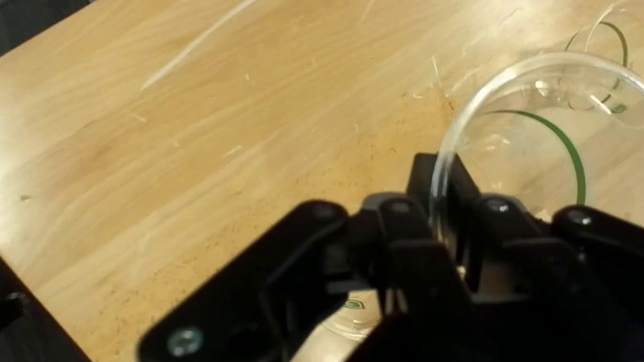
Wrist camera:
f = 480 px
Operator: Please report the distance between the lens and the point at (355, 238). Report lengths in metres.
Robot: 0.124
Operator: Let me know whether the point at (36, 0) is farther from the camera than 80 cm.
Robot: Yes.
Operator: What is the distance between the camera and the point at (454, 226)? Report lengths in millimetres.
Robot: 145
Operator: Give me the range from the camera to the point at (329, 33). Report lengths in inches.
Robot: 16.0
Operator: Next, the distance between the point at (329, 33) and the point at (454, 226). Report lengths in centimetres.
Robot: 29.8
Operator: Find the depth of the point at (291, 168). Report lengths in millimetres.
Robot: 418
